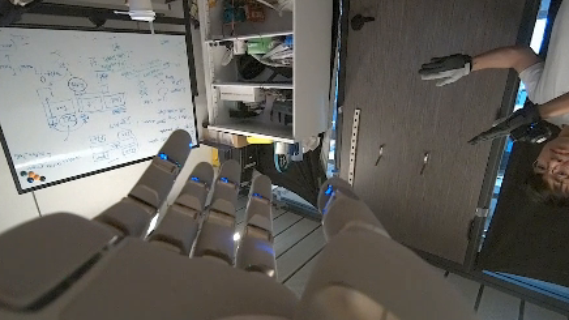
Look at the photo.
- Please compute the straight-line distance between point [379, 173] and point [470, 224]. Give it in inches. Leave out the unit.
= 24.3
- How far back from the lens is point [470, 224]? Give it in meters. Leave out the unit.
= 1.827
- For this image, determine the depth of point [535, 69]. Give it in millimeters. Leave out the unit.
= 1144
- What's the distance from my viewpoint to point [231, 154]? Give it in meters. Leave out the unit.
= 2.522
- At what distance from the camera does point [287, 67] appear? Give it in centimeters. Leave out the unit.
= 204.6
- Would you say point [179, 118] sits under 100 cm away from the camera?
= Nope.
